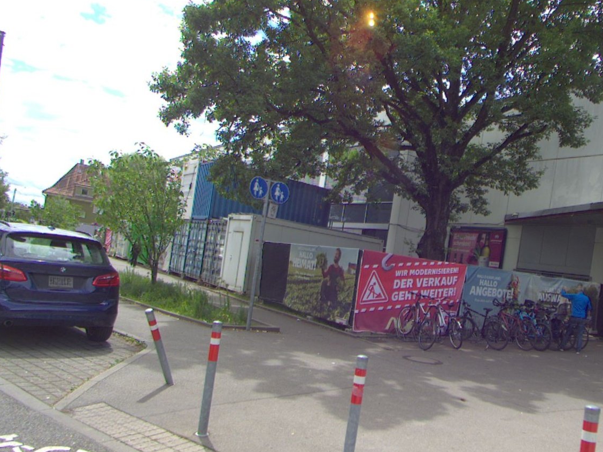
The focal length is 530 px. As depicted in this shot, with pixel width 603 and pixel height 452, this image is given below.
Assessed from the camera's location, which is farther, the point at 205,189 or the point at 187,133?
the point at 205,189

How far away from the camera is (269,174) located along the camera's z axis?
13440mm

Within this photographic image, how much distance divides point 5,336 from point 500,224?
71.2ft

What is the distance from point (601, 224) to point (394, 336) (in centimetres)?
1234

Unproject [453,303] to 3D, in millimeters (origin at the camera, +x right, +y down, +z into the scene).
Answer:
(4144, 2036, 13907)

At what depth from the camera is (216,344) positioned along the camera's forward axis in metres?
8.72

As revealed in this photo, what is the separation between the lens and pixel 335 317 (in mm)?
13204

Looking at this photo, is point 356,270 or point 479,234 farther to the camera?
point 479,234

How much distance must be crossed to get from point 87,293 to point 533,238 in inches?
803

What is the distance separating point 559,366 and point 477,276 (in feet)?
13.3

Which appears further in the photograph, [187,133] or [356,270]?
[187,133]

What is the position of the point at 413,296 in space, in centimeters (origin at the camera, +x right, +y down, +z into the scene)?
(290, 174, 1329)

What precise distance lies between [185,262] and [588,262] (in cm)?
1811

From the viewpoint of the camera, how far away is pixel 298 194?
26.0 meters

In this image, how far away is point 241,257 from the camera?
791 inches

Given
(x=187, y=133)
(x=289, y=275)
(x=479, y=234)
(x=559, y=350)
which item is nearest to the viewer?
(x=559, y=350)

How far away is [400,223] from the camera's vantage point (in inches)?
1064

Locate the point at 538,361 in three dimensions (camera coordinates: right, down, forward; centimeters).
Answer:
(538, 295, 1122)

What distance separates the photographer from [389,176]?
2204cm

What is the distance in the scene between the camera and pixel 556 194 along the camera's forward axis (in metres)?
22.2

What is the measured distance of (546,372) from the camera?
982 cm

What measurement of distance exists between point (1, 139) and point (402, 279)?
20.4 metres

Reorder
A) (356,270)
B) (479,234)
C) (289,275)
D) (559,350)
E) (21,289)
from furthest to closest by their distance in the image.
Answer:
(479,234), (289,275), (559,350), (356,270), (21,289)
